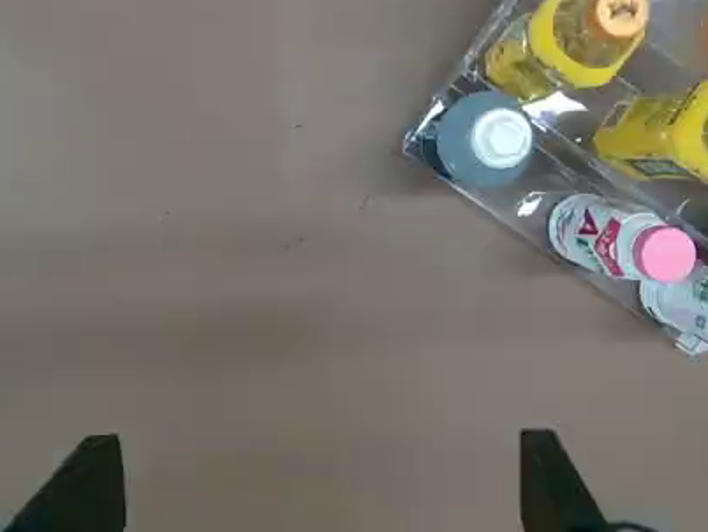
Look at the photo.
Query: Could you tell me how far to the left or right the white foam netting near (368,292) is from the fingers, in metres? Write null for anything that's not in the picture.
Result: null
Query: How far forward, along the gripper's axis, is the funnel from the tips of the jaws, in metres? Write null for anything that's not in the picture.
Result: null
